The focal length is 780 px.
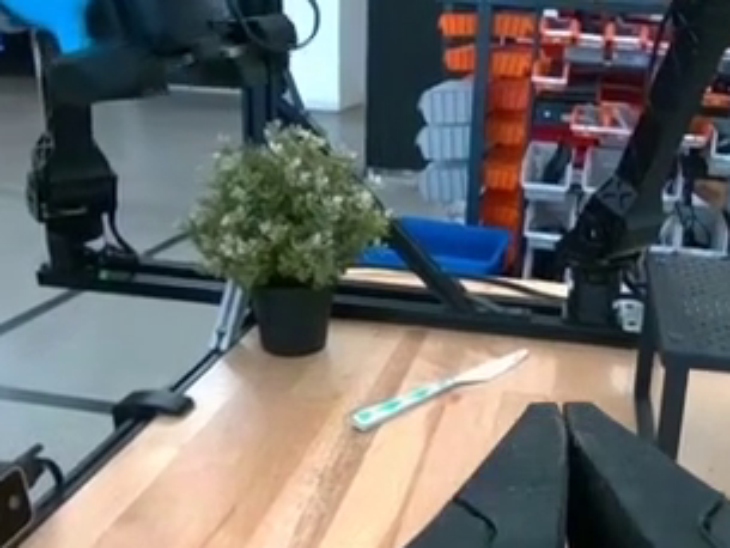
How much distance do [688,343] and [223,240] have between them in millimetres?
399

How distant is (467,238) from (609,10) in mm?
877

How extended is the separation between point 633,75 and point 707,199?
45.9 centimetres

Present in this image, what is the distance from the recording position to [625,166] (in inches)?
29.11

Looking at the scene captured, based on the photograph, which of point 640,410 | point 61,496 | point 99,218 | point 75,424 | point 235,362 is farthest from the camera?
point 75,424

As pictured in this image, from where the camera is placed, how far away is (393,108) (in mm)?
4695

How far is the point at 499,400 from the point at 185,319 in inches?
99.09

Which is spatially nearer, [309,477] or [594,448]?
[594,448]

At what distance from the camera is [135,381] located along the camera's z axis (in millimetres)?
2575

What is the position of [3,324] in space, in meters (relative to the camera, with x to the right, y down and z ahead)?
(-1.293, 0.187, 3.012)

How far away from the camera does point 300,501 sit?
21.80 inches

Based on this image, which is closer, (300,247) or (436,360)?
(300,247)

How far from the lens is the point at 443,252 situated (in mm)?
2725

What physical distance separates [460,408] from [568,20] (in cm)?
213.7

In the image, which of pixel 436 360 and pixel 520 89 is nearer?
pixel 436 360

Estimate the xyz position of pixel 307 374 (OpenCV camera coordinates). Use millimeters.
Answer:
(-52, 96, 749)

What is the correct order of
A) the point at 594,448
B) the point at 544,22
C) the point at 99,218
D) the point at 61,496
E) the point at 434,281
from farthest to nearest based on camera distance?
the point at 544,22 → the point at 99,218 → the point at 434,281 → the point at 61,496 → the point at 594,448

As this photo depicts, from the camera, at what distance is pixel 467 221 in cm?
294.9

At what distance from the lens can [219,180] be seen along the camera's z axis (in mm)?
716

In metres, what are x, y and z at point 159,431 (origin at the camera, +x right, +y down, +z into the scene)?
(-0.162, 0.128, 0.647)

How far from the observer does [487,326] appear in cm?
83.4

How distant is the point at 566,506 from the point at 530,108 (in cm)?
261.7

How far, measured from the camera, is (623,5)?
2310 mm
